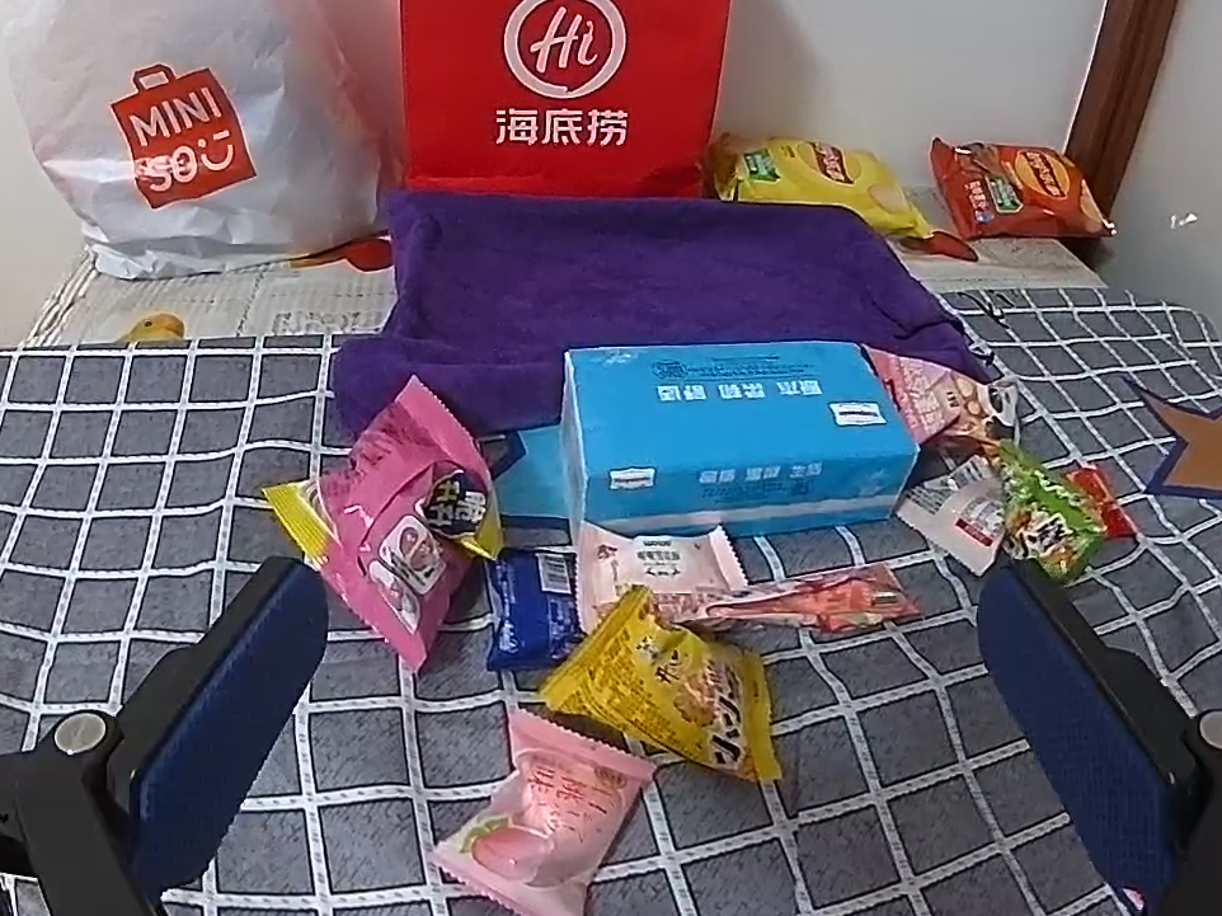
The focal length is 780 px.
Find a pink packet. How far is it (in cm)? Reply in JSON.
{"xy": [544, 832], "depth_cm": 21.9}
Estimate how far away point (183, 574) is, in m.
0.30
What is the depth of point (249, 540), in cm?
31.9
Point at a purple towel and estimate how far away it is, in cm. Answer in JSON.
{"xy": [510, 281], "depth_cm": 51.6}
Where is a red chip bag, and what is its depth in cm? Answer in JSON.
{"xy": [996, 189], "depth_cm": 68.5}
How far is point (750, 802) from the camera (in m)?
0.25
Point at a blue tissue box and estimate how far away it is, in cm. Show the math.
Position in the image: (742, 436)
Endpoints: (563, 444), (908, 434)
Apparent size = √((908 − 563)² + (444 − 434)²) = 345 px
Real size ≈ 15.8 cm
Depth = focal length × real size / apparent size = 780 × 15.8 / 345 = 35.7 cm
